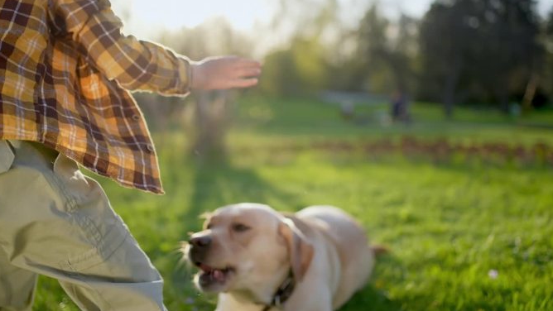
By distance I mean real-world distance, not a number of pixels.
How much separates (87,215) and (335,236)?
191 centimetres

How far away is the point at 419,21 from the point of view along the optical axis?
36533mm

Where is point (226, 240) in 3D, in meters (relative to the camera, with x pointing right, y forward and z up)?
(-0.24, 2.75, -0.41)

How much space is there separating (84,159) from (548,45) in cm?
3643

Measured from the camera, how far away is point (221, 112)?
12.0 meters

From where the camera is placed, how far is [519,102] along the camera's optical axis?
140 feet

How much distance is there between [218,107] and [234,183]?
4.26m

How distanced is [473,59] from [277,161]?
2975 cm

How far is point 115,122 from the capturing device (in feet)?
7.29

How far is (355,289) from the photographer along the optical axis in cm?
350

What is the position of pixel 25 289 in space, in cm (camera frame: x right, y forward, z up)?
(-102, 232, -54)

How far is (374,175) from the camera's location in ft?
27.8

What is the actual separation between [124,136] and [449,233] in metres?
3.33

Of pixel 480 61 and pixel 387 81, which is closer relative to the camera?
pixel 480 61

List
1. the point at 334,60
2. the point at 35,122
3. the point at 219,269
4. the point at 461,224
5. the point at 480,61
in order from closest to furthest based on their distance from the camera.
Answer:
the point at 35,122 → the point at 219,269 → the point at 461,224 → the point at 480,61 → the point at 334,60

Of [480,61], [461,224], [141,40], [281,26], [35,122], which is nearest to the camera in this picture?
[35,122]

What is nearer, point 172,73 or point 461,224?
point 172,73

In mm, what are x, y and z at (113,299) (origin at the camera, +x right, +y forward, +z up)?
(-568, 1987, -499)

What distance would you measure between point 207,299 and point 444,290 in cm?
138

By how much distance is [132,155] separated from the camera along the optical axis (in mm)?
2159

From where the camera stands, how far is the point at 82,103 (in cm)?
219

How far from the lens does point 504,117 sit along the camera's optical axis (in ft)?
108
